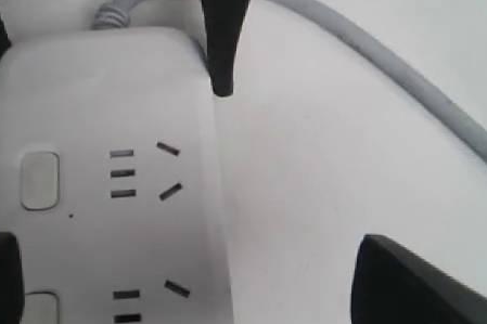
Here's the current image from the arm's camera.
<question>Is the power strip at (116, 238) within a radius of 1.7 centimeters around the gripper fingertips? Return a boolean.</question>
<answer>false</answer>
